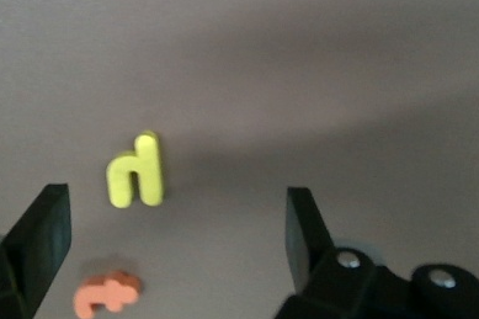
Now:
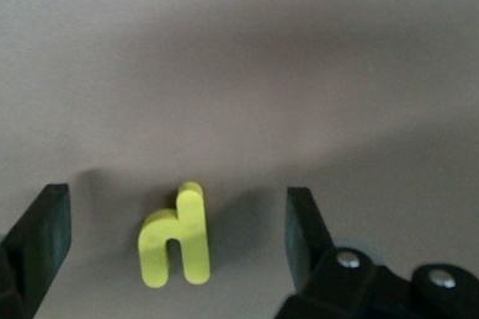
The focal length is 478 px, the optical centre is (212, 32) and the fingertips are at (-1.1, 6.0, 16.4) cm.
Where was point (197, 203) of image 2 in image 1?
[152, 145]
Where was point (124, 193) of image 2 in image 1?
[98, 137]
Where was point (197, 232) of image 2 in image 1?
[152, 167]
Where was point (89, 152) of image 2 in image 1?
[72, 106]
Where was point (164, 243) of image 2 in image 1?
[127, 174]
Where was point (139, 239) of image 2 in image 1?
[107, 171]
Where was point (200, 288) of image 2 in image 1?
[154, 208]
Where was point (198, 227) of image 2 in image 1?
[153, 163]
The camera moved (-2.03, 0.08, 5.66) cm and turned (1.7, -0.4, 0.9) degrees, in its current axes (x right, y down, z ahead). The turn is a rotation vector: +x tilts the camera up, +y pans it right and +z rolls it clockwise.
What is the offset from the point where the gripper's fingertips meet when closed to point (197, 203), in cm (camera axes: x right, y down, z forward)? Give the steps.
Same point in image 1: (152, 145)
Lens distortion: small
Without the rotation = (152, 145) rotated by (-1.7, 0.4, -0.9) degrees = (157, 161)
Shift in y = 161 - 203 = -42 px
Pixels from centre = 161 - 32 = 129 px
Depth = (focal length * move down - pixels from centre * move ahead) / shift = (478 * 0.08 - 129 * 5.66) / (-42) = (38.24 - 730.14) / (-42) = -691.9 / (-42) = 16.5 cm
Right of the camera = (x - centre x) * depth / focal length = (197 - 212) * 16.5 / 478 = -0.5 cm
Down from the camera = (y - centre y) * depth / focal length = (203 - 32) * 16.5 / 478 = 5.9 cm
From the fingertips = (right, down, depth) - fingertips = (-0.5, 5.9, 16.5) - (-1.1, 6.0, 16.4) = (0.6, -0.1, 0.1) cm
Would the fingertips close on that exact spot? yes
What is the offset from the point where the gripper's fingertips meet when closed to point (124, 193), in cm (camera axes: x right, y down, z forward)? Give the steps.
Same point in image 1: (98, 137)
Lens distortion: small
Without the rotation = (98, 137) rotated by (-1.7, 0.4, -0.9) degrees = (103, 154)
Shift in y = 154 - 193 = -39 px
Pixels from centre = 154 - 32 = 122 px
Depth = (focal length * move down - pixels from centre * move ahead) / shift = (478 * 0.08 - 122 * 5.66) / (-39) = (38.24 - 690.52) / (-39) = -652.28 / (-39) = 16.7 cm
Right of the camera = (x - centre x) * depth / focal length = (124 - 212) * 16.7 / 478 = -3.1 cm
Down from the camera = (y - centre y) * depth / focal length = (193 - 32) * 16.7 / 478 = 5.6 cm
From the fingertips = (right, down, depth) - fingertips = (-3.1, 5.6, 16.7) - (-1.1, 6.0, 16.4) = (-2.0, -0.4, 0.3) cm
Would the fingertips close on that exact spot? yes
